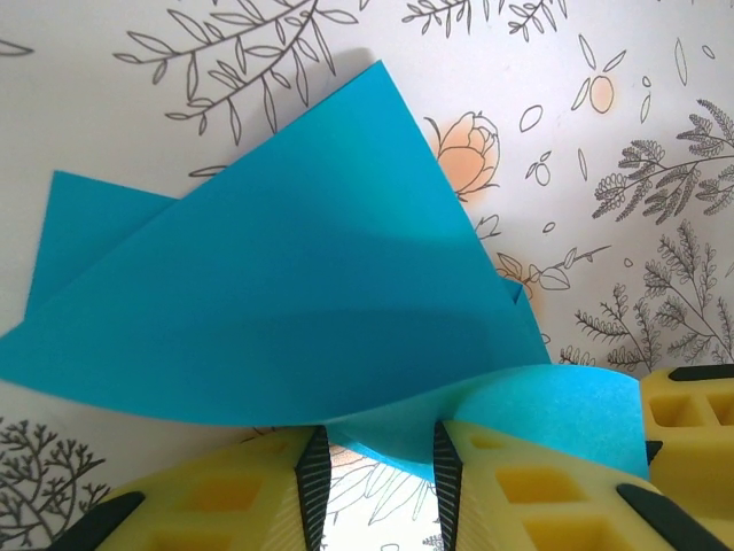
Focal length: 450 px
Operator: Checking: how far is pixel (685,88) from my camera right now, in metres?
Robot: 0.130 metres, roughly.
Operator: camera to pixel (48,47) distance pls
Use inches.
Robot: It's about 2.5 inches away.
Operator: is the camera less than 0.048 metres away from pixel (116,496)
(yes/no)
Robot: no
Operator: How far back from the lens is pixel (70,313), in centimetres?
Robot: Somewhere near 6.8 centimetres.
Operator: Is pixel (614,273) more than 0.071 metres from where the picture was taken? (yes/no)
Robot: yes
